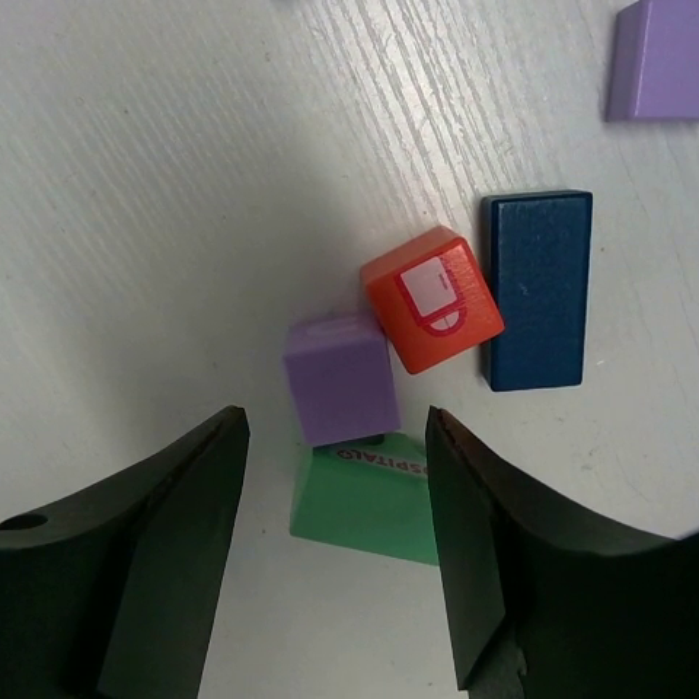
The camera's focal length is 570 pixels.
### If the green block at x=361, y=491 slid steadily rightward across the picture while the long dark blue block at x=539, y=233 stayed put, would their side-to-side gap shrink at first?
Yes.

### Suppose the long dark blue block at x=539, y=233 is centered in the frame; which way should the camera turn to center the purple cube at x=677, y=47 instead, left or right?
Right.

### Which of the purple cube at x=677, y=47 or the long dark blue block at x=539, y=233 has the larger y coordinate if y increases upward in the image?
The purple cube.

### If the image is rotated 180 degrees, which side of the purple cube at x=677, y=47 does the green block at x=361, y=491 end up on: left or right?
Right.

